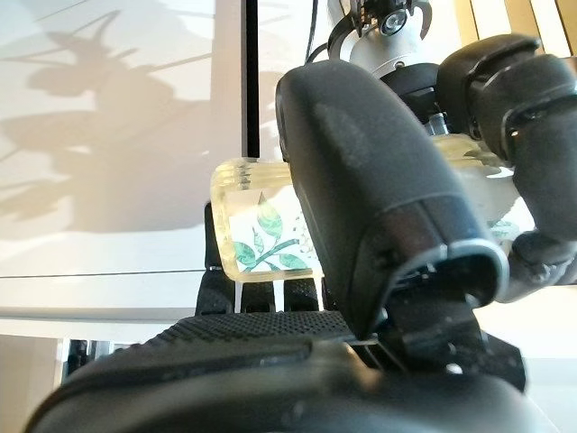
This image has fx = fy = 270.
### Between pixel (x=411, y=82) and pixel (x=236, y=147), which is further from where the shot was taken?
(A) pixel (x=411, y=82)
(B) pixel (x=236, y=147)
B

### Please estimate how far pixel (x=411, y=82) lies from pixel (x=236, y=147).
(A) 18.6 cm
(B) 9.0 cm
A

